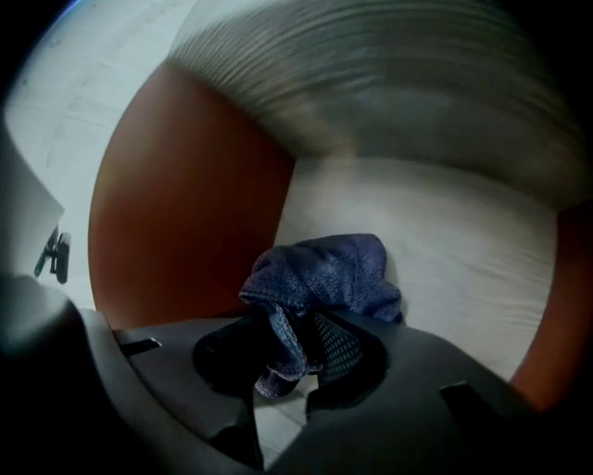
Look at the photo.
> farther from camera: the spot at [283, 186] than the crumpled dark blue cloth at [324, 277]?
yep
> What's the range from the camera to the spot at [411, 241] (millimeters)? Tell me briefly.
The depth of the spot at [411, 241] is 75 millimeters.
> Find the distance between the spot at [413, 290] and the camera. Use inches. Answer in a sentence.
The spot at [413, 290] appears at a camera distance of 2.8 inches.
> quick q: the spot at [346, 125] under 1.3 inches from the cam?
nope
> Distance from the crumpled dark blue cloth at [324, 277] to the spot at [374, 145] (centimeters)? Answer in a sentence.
The distance separating the spot at [374, 145] and the crumpled dark blue cloth at [324, 277] is roughly 10.1 centimeters.
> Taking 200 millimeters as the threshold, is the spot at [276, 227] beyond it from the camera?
nope
